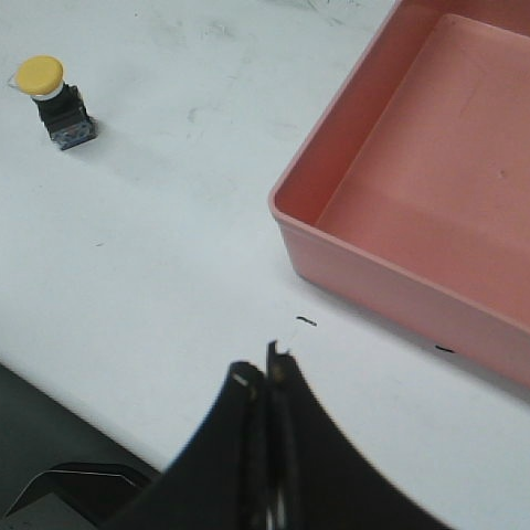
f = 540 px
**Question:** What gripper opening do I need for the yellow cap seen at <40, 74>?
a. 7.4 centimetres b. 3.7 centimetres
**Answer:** b.

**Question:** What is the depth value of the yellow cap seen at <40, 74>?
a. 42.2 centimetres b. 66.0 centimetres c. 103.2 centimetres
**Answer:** a.

